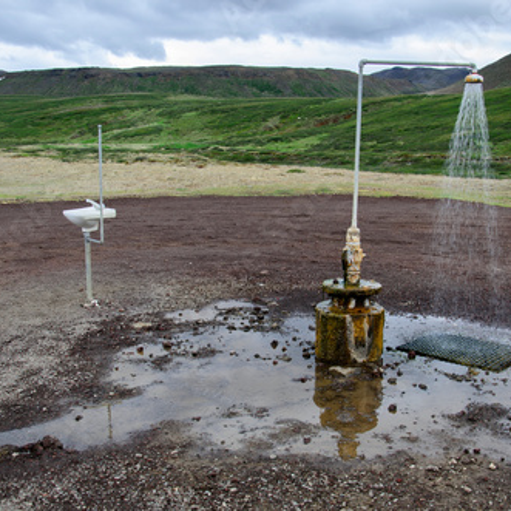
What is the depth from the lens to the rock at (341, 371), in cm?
769.9
